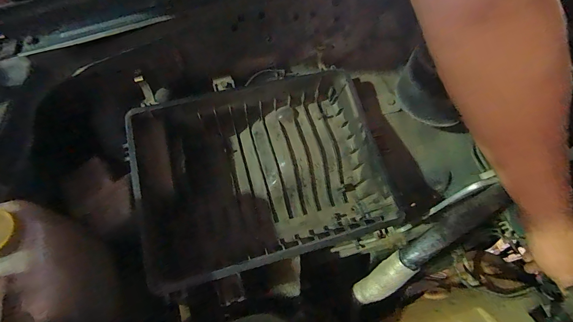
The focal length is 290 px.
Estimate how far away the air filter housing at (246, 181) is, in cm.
43.4
